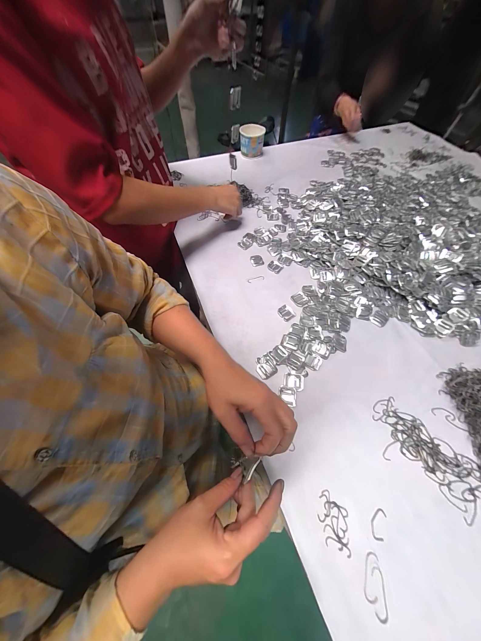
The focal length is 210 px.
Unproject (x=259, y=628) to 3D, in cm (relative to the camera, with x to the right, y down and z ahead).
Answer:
(6.7, 107.1, 72.8)

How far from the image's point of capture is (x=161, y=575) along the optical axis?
188mm

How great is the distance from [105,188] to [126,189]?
0.03m

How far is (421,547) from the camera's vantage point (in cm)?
28.1

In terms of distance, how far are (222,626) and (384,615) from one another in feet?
2.93

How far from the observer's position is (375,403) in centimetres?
37.3

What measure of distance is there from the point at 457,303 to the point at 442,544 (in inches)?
16.36

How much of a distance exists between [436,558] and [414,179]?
37.95 inches

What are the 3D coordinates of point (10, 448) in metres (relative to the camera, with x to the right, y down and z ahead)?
(-0.164, 0.091, 0.149)

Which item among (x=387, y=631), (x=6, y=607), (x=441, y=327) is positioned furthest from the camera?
(x=441, y=327)

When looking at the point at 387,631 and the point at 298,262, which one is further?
the point at 298,262

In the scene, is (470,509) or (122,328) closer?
(122,328)

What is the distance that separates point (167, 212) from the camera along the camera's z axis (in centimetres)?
39.5

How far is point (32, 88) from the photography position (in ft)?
0.79

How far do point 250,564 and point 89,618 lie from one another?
3.119 feet

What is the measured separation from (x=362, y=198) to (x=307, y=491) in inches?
28.00

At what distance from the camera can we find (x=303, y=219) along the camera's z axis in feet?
2.00

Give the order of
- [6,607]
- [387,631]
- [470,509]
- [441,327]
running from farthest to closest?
[441,327], [470,509], [387,631], [6,607]

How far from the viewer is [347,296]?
1.556 feet

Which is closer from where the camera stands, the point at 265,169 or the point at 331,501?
the point at 331,501

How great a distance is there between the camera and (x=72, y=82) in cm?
31.1

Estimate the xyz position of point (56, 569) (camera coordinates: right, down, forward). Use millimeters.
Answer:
(-158, 214, 180)

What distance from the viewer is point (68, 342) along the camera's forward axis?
0.581 ft
